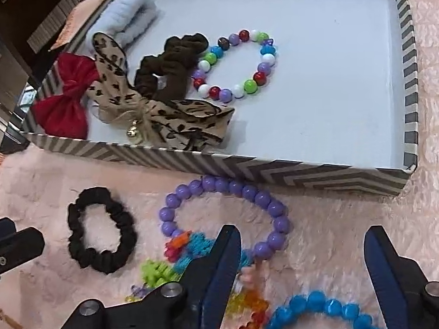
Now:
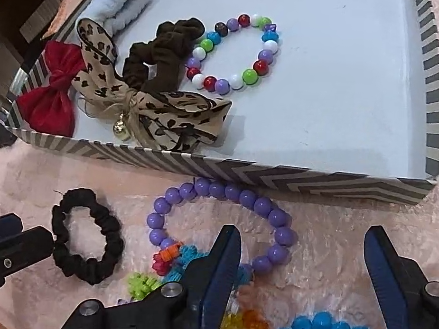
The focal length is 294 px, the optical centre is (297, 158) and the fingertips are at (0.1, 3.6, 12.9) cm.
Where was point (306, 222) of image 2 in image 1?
[301, 212]
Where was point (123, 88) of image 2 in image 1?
[136, 97]
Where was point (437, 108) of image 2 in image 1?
[412, 109]
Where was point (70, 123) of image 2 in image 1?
[84, 128]
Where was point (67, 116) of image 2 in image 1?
[80, 122]
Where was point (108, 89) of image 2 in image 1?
[122, 97]
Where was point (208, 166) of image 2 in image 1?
[215, 163]
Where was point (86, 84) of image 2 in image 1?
[100, 93]
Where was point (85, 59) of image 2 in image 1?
[99, 70]
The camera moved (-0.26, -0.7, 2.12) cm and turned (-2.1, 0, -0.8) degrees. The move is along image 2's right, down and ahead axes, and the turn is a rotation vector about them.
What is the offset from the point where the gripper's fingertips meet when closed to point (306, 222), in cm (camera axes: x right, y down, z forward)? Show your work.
In image 1: (301, 212)
Lens distortion: small
Corrected for the turn = (301, 212) rotated by (2.1, 0, 0.8) degrees = (300, 201)
Parallax in y = 201 - 222 = -21 px
Pixels from centre = 201 - 158 = 43 px
Depth = (focal length * move down - pixels from centre * move ahead) / parallax = (294 * (-0.7) - 43 * 2.12) / (-21) = (-205.8 - 91.16) / (-21) = -296.96 / (-21) = 14.1 cm
Right of the camera = (x - centre x) * depth / focal length = (306 - 297) * 14.1 / 294 = 0.4 cm
Down from the camera = (y - centre y) * depth / focal length = (222 - 158) * 14.1 / 294 = 3.1 cm
Offset = (right, down, depth) - fingertips = (0.4, 3.1, 14.1) - (0.1, 3.6, 12.9) = (0.3, -0.5, 1.2) cm
Would closing now pinch that exact spot? maybe
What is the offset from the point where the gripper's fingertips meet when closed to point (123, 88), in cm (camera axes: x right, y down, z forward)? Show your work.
In image 1: (136, 97)
Lens distortion: too large to triangulate
Depth ~ 16.0 cm
Right of the camera ~ -11.1 cm
Down from the camera ~ -4.4 cm
Offset = (right, down, depth) - fingertips = (-11.1, -4.4, 16.0) - (0.1, 3.6, 12.9) = (-11.2, -8.0, 3.1) cm
Would closing now pinch that exact spot? no
